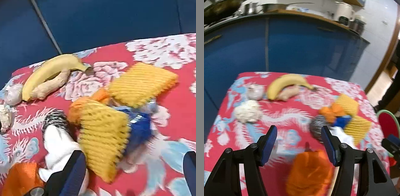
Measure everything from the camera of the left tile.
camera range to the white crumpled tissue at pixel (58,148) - 19.6 cm
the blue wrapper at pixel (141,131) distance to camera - 20.3 cm
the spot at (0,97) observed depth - 46.8 cm
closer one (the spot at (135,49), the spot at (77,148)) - The spot at (77,148)
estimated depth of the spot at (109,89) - 27.2 cm
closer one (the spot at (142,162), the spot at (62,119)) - The spot at (142,162)
